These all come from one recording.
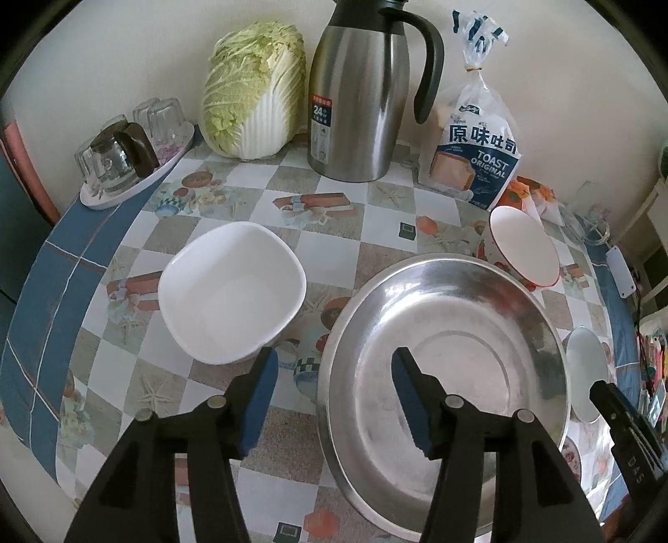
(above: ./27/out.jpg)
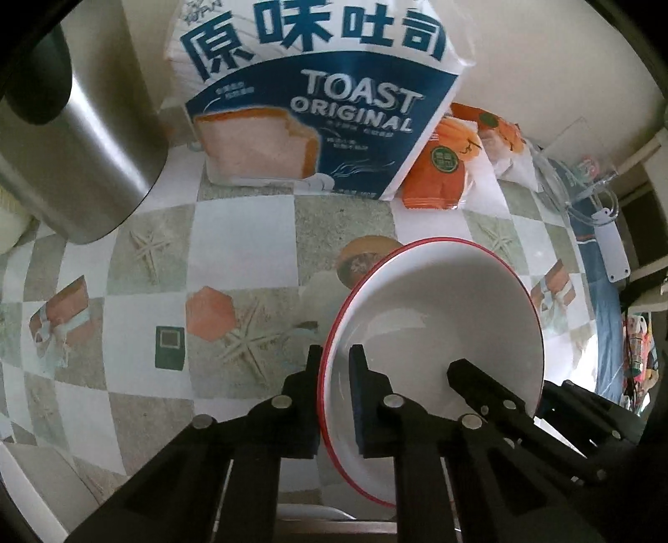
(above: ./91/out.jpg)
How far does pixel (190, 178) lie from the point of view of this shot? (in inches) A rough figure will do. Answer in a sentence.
Pixel (190, 178) sits 6 inches from the camera.
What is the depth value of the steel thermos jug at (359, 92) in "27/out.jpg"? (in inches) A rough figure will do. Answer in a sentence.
The range from the camera to the steel thermos jug at (359, 92) in "27/out.jpg" is 9 inches.
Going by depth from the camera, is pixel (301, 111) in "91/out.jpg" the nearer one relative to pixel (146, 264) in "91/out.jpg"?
yes
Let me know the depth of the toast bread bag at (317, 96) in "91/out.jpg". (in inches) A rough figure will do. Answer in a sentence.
The toast bread bag at (317, 96) in "91/out.jpg" lies at roughly 3 inches from the camera.
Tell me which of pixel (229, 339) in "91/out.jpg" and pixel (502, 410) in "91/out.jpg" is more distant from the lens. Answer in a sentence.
From the camera's viewpoint, the farther of pixel (229, 339) in "91/out.jpg" and pixel (502, 410) in "91/out.jpg" is pixel (229, 339) in "91/out.jpg".
